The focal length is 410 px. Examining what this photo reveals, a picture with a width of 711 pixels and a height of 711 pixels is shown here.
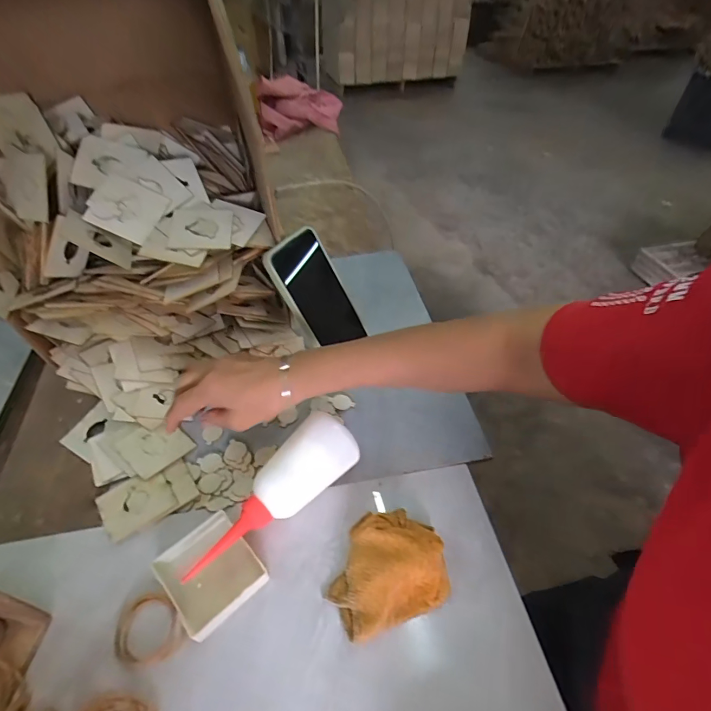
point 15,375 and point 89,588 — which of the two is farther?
point 15,375

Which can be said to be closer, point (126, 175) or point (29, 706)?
point (29, 706)

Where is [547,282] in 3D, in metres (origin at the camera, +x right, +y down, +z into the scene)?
(0.792, -0.301, 1.702)

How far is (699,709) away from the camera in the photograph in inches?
7.73

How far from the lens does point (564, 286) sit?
1754 mm

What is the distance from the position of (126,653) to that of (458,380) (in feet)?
1.12

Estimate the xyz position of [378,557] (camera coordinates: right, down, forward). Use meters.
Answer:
(0.019, 0.167, 0.340)

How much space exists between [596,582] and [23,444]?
0.66m

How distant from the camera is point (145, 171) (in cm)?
44.5

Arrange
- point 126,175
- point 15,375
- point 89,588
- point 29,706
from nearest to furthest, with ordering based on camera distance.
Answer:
point 29,706 → point 89,588 → point 126,175 → point 15,375

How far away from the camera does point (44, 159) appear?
391 mm

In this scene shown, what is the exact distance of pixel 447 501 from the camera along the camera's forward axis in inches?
15.93

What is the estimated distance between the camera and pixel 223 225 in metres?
0.44

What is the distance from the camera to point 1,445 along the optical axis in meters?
0.48

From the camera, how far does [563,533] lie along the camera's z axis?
3.371ft

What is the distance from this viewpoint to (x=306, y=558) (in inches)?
14.37

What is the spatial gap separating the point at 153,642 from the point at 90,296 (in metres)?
0.34

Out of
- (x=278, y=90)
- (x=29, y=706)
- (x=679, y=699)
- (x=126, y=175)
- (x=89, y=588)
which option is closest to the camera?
(x=679, y=699)

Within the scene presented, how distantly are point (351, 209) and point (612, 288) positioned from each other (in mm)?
1490

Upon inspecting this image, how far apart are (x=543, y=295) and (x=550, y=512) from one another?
0.99 metres

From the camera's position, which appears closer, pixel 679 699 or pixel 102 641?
pixel 679 699

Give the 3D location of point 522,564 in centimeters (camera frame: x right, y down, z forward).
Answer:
(40.7, 51.0, 100.2)

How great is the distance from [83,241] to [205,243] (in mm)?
108
